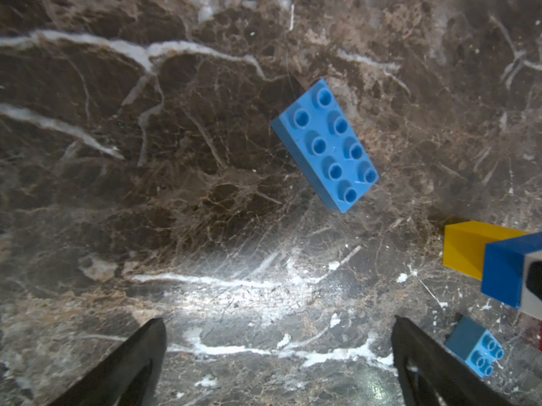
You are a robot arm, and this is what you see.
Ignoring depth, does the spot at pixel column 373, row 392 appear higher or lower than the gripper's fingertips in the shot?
lower
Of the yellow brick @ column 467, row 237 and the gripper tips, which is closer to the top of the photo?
the yellow brick @ column 467, row 237
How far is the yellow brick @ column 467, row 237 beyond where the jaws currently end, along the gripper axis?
~7.7 centimetres
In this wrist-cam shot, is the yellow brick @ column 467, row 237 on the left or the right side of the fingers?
right
